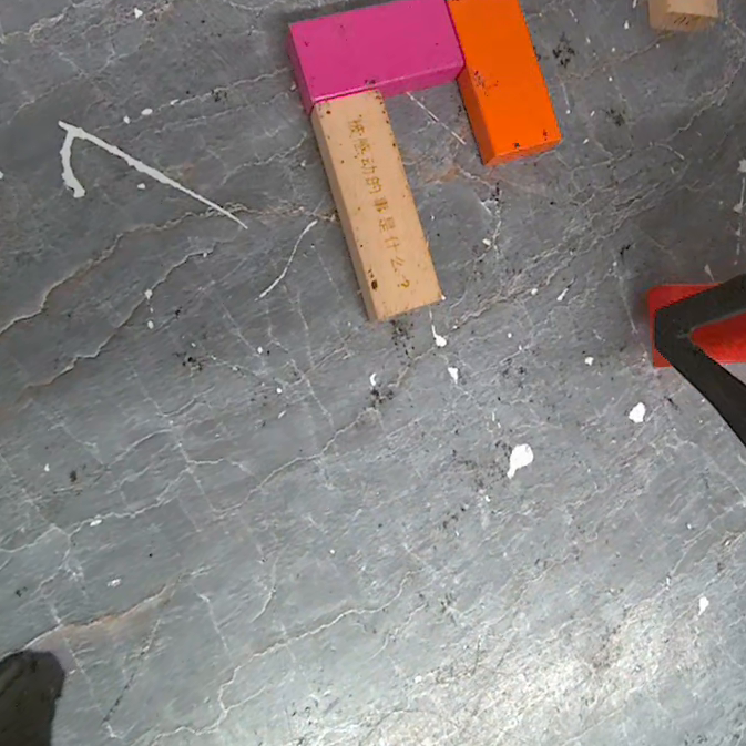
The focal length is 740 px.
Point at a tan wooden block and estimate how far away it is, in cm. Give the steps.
Pixel: (366, 167)
Opposite edges: (344, 96), (406, 312)
Span in pixels = sqrt((406 - 344)**2 + (312 - 96)**2) = 225 px
Real span ~ 7.5 cm
Depth = focal length * real span / span in pixels = 740 * 7.5 / 225 = 24.7 cm
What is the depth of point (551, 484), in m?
0.277
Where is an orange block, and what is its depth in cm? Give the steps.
Pixel: (499, 84)
Opposite edges: (459, 86), (539, 62)
Span in pixels = sqrt((539 - 459)**2 + (86 - 62)**2) = 84 px
Real span ~ 3.3 cm
Depth = focal length * real span / span in pixels = 740 * 3.3 / 84 = 29.1 cm
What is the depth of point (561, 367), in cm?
28.5
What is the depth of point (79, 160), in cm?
25.2
